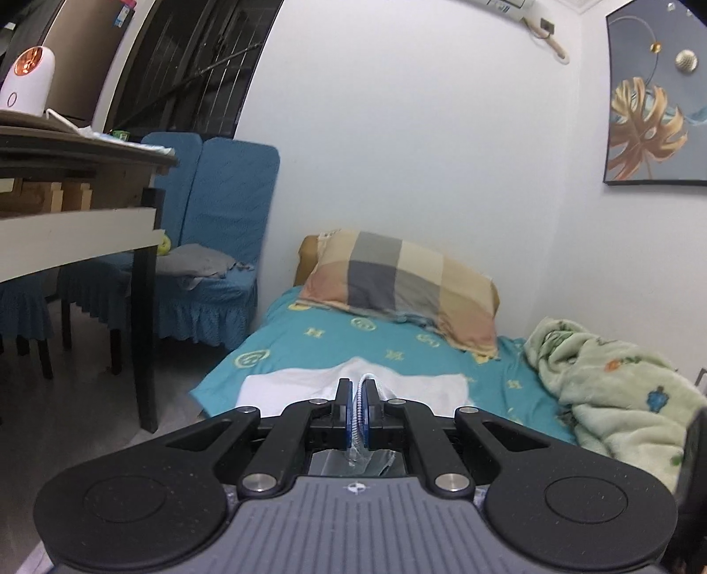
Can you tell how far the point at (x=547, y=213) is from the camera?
1363 millimetres
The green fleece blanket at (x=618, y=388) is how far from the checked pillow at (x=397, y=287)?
790 millimetres
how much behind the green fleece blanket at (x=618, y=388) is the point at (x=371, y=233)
767 millimetres
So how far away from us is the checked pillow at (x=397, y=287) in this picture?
1146 millimetres
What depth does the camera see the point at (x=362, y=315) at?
1068 millimetres
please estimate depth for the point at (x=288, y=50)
1144 millimetres
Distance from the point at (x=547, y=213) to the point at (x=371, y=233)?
880 millimetres
